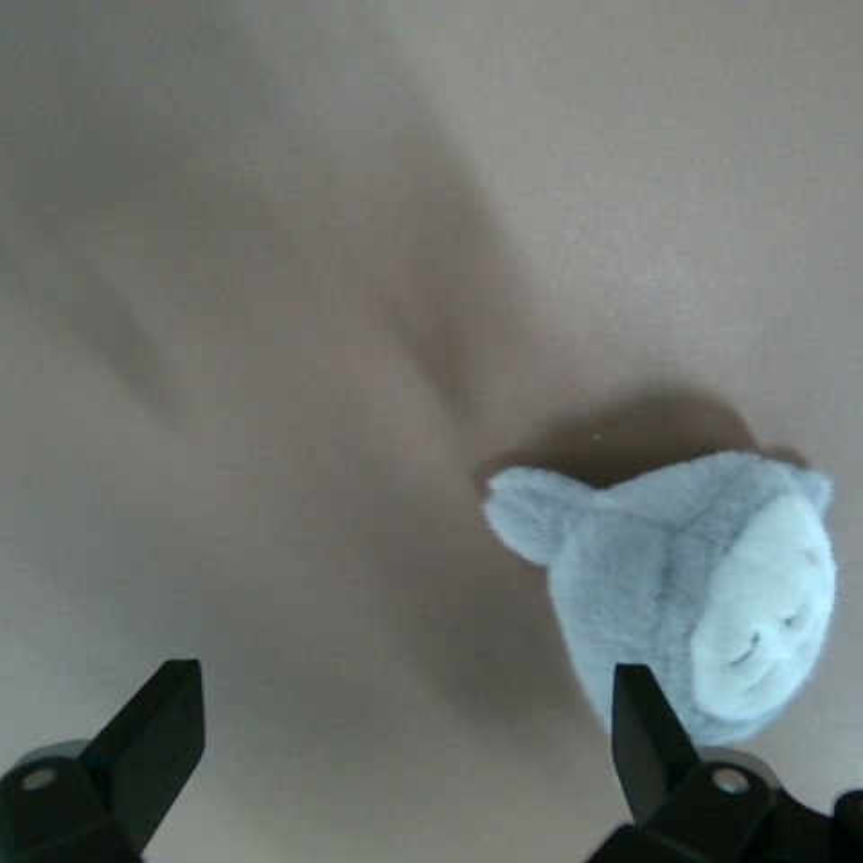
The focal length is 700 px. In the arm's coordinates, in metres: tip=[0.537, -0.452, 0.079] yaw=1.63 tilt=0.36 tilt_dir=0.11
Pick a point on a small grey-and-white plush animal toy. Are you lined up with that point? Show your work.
Small grey-and-white plush animal toy: pixel (691, 570)
Spot straight below the gripper: (414, 523)
Error right in the picture ≈ 0.082 m
Error up in the picture ≈ 0.002 m
Picture right, in the arm's axes = (cos(yaw), sin(yaw)) = (cos(1.63), sin(1.63)) = (-0.059, 0.998)
Picture up, in the arm's axes = (-sin(yaw), cos(yaw)) = (-0.998, -0.059)
Move = error right × picture right + error up × picture up = 0.082 × (-0.059, 0.998) + 0.002 × (-0.998, -0.059) = (-0.007, 0.082) m
Goal = tip + move = (0.537, -0.452) + (-0.007, 0.082) = (0.530, -0.370) m
Distance to move = √((-0.007)² + 0.082²) = 0.082 m
Lined up (within 0.02 m)? 0.082 ≥ 0.02, so no
